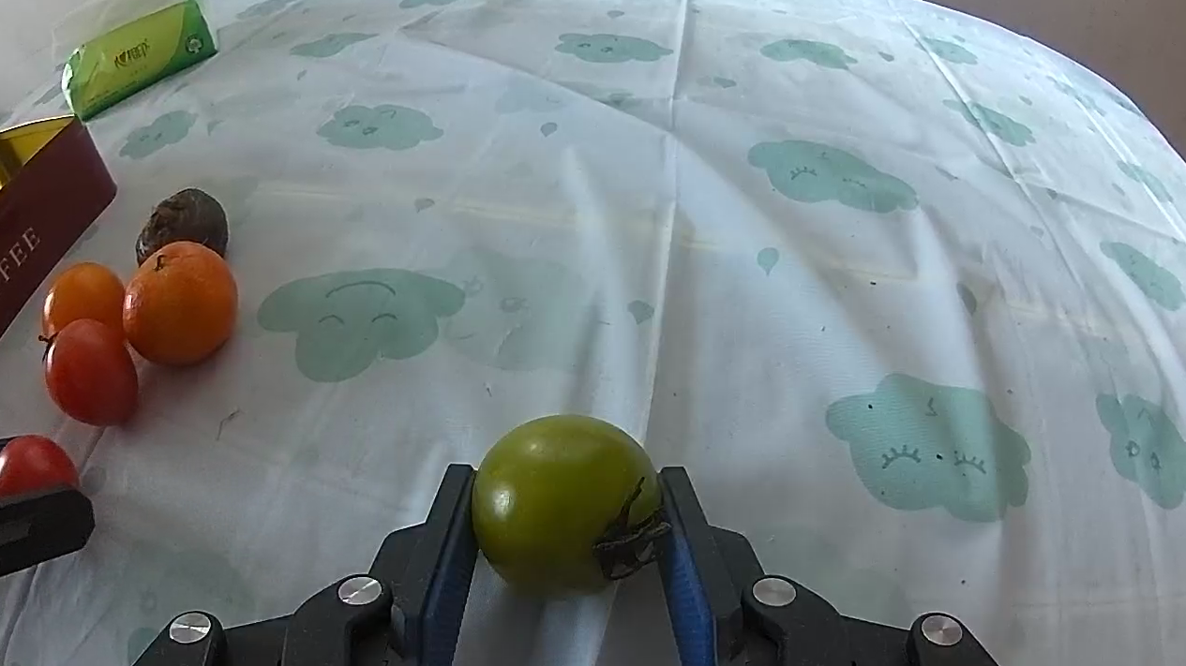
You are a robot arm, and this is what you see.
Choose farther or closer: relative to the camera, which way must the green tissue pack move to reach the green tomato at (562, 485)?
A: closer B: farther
A
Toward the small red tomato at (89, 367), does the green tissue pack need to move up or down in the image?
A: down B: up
A
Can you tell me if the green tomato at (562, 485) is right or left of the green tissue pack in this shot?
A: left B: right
B
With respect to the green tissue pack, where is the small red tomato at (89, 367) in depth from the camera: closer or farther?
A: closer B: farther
A
